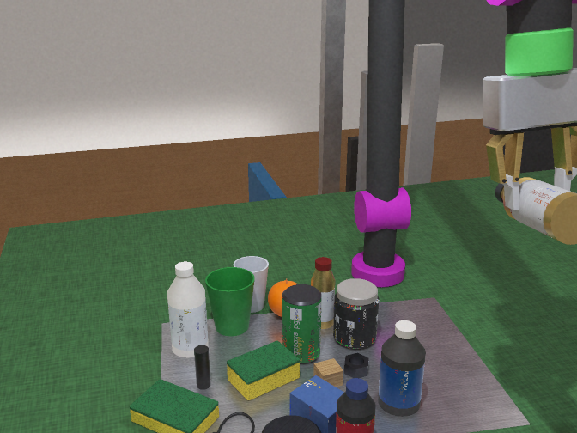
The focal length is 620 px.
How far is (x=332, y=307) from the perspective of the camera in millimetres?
1145

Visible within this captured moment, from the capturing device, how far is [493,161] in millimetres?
712

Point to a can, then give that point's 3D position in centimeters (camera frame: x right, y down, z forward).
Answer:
(302, 321), at (2.3, 17.2, 101.9)

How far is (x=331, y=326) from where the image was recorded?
1158 millimetres

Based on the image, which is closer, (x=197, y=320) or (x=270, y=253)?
(x=197, y=320)

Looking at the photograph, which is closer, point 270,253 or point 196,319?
point 196,319

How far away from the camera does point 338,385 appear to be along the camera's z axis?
1.004 m

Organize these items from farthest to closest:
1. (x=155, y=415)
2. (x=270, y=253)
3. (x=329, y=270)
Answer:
(x=270, y=253)
(x=329, y=270)
(x=155, y=415)

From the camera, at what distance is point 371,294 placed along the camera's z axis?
1.067 meters

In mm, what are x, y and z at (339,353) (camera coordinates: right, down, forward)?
(89, 239, 1085)

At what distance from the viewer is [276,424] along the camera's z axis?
0.874 metres

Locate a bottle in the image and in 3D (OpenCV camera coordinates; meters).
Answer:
[187, 312], at (-0.168, 0.160, 1.036)

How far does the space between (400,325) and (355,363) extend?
16.8cm

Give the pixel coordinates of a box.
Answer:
(316, 403)

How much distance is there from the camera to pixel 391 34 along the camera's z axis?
1.146 m

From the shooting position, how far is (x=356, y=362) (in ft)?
3.442

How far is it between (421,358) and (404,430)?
0.109 metres

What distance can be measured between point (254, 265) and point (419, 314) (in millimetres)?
332

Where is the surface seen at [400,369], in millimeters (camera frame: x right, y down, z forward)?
(163, 223, 908)

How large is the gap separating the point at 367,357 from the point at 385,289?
271mm
